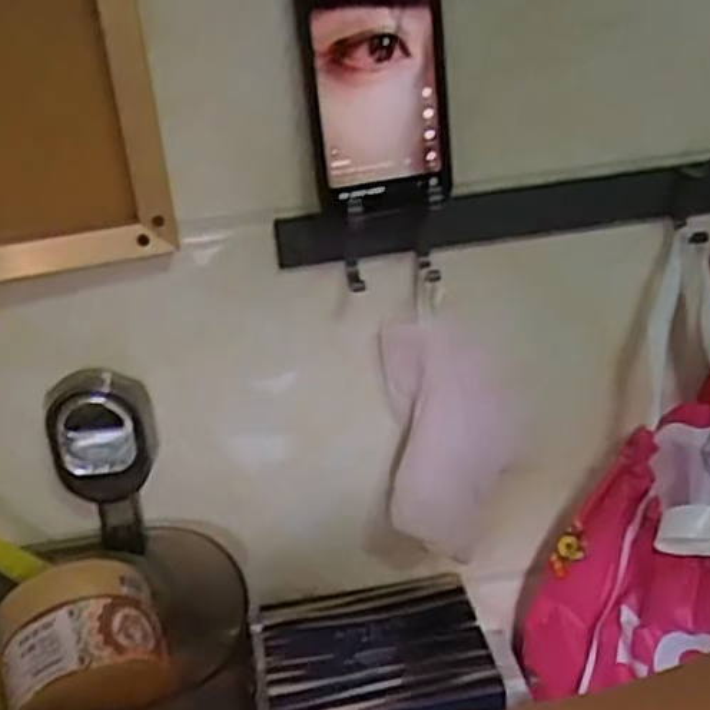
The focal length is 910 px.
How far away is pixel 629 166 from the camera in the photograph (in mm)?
569

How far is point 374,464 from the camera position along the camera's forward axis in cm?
62.9

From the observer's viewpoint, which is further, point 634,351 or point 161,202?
point 634,351

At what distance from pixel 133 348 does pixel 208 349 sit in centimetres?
4.8

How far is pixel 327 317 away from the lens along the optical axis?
571mm

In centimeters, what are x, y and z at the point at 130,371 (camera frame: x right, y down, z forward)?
(-14.6, 1.1, 59.0)

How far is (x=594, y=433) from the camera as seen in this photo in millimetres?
650

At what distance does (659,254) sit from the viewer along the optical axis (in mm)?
596

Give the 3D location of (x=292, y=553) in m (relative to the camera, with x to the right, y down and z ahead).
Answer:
(-0.045, 0.143, 0.654)

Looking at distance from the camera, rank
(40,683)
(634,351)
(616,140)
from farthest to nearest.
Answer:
(616,140) > (634,351) > (40,683)

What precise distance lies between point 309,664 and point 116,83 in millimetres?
386

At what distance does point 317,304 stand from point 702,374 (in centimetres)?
27.7

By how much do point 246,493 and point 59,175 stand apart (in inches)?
9.83

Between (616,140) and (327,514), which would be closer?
(327,514)

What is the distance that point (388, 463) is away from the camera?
62.9 centimetres

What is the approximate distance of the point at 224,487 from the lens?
0.630 metres

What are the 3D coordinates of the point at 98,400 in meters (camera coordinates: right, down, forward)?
(-0.154, 0.027, 0.540)

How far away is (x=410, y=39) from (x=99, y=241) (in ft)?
0.665

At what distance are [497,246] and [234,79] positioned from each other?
190 millimetres

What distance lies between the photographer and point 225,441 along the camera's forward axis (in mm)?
615

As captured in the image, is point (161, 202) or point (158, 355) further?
point (158, 355)

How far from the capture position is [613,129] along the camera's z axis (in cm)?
78.1

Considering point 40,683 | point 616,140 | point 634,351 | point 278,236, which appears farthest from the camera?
point 616,140
